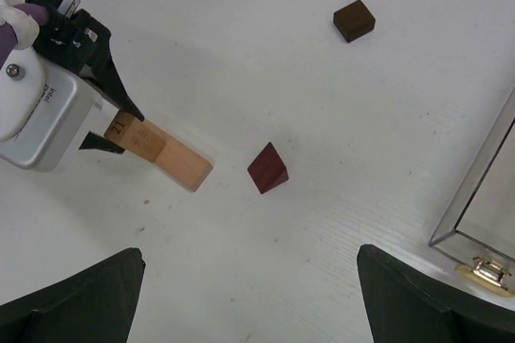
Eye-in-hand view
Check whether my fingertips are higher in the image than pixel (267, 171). no
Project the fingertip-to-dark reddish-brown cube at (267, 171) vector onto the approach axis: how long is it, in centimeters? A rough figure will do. ~15cm
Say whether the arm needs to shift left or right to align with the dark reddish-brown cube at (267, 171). right
